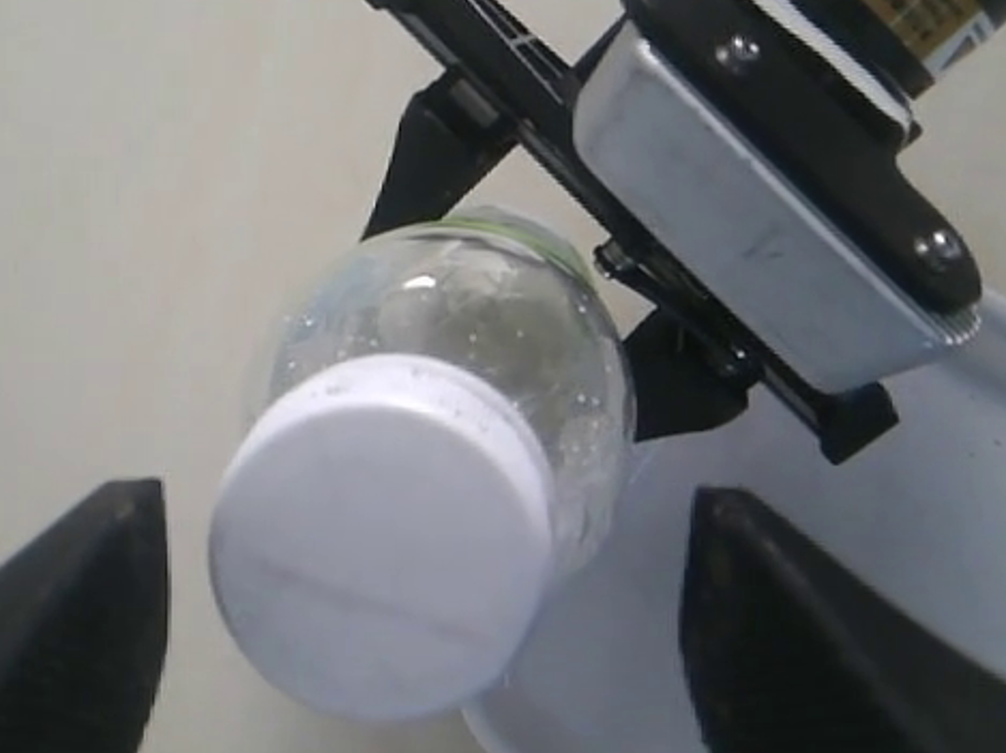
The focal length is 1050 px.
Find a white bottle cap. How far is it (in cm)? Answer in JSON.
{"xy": [382, 530], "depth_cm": 10.2}
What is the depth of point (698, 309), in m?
0.230
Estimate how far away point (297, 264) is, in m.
0.378
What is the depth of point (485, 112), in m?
0.247
